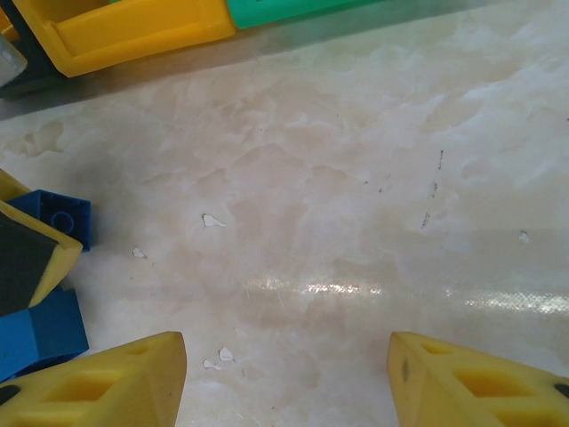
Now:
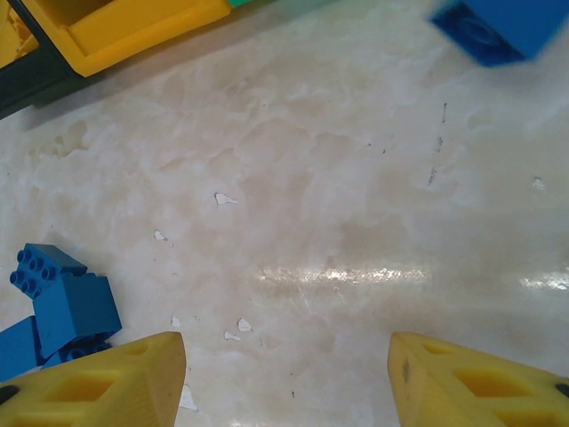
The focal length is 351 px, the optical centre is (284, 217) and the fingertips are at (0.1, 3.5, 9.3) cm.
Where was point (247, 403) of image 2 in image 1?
out of view
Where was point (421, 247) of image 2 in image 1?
[411, 287]
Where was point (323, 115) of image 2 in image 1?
[321, 147]
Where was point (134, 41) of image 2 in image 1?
[128, 48]
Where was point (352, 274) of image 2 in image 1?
[341, 310]
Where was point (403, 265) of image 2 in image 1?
[392, 304]
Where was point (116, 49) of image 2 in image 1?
[108, 54]
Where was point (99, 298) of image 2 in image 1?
[65, 316]
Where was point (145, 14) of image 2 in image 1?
[143, 23]
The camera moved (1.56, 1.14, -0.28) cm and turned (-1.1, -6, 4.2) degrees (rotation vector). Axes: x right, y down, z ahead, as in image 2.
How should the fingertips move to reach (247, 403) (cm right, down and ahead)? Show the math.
Same point in image 1: out of view, so can't triangulate
Estimated depth ≈ 18.0 cm
Right of the camera = (x - centre x) × depth / focal length = (247 - 284) × 18.0 / 351 = -1.9 cm
Down from the camera = (y - centre y) × depth / focal length = (403 - 217) × 18.0 / 351 = 9.5 cm
Offset = (right, down, depth) - fingertips = (-1.9, 9.5, 18.0) - (0.1, 3.5, 9.3) = (-2.0, 6.0, 8.7) cm
Between the fingers? no
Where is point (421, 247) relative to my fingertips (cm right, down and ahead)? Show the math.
Same point in image 1: (411, 287)
Lens distortion: small
With the camera's turn undone = (411, 287) rotated by (1.1, 6, -4.2) degrees = (459, 272)
Disparity in x = 459 - 421 = 38 px
Pixels from centre = 459 - 284 = 175 px
Depth = (focal length × move right - pixels from centre × move ahead) / disparity = (351 × 1.56 - 175 × (-0.28)) / 38 = (547.56 - (-49)) / 38 = 596.56 / 38 = 15.7 cm
Right of the camera = (x - centre x) × depth / focal length = (421 - 284) × 15.7 / 351 = 6.1 cm
Down from the camera = (y - centre y) × depth / focal length = (247 - 217) × 15.7 / 351 = 1.3 cm
Offset = (right, down, depth) - fingertips = (6.1, 1.3, 15.7) - (0.1, 3.5, 9.3) = (6.0, -2.2, 6.4) cm
Between the fingers? no
